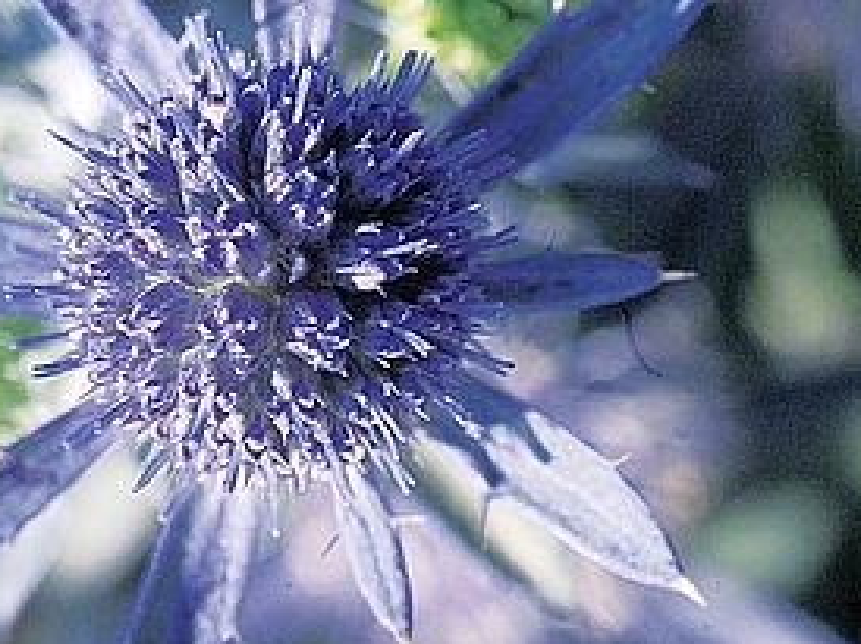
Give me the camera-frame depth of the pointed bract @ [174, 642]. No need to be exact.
approximately 12 centimetres

